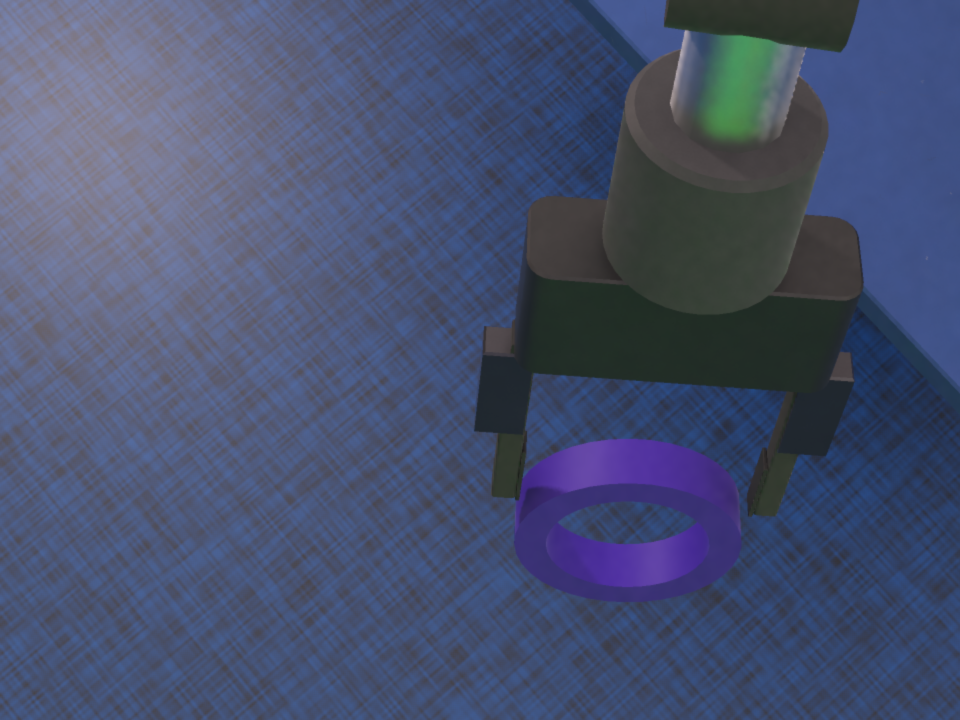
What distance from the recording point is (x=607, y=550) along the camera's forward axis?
0.900 meters

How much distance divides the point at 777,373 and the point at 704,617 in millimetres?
965

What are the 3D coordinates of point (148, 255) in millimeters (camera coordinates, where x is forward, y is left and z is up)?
(1753, 316, 100)

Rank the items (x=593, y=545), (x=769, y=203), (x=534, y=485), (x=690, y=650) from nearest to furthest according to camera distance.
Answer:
(x=769, y=203)
(x=534, y=485)
(x=593, y=545)
(x=690, y=650)

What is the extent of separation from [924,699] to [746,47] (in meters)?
1.169

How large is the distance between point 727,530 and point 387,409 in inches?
35.22

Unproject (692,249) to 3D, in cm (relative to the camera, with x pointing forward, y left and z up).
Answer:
(65.3, -7.5, 3.9)

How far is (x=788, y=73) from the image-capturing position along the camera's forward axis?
61.1 cm

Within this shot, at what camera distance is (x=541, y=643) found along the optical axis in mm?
1661

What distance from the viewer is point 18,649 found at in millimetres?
1663

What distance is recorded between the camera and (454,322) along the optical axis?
173.5cm

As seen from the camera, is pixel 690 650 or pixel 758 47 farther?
pixel 690 650

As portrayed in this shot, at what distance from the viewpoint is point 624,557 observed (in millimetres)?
898

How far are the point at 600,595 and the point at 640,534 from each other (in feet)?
2.610

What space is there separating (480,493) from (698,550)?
2.718 feet

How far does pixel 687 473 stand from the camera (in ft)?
2.710

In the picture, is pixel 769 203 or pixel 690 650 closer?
pixel 769 203

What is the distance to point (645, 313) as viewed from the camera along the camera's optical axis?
70.5 centimetres

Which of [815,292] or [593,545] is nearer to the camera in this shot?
[815,292]

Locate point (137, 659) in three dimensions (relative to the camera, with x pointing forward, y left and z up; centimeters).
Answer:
(166.0, 30.9, -27.0)

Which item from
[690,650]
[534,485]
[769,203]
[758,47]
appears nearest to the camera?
[758,47]

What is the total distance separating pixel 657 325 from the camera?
2.332 feet

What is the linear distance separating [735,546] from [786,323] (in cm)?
17.9
